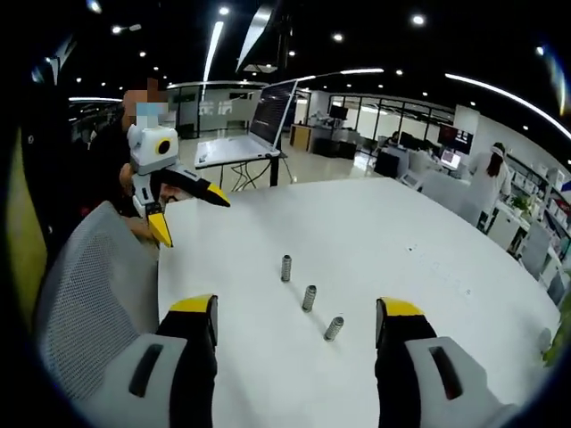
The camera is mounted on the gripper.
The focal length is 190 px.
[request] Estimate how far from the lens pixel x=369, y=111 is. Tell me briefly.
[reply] Pixel x=369, y=111 lies at roughly 509.0 cm from the camera.
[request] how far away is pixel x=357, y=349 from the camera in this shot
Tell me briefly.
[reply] Looking through the camera, pixel x=357, y=349 is about 22.1 cm away.
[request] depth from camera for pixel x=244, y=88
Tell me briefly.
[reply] The distance between the lens and pixel x=244, y=88 is 465.5 cm.
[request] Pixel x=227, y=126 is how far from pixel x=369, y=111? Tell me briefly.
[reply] The Euclidean distance from pixel x=369, y=111 to pixel x=227, y=126 measures 449.4 cm.
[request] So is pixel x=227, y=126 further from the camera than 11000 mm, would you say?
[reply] no
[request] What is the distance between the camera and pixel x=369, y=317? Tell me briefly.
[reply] The range from the camera to pixel x=369, y=317 is 27.1 cm.
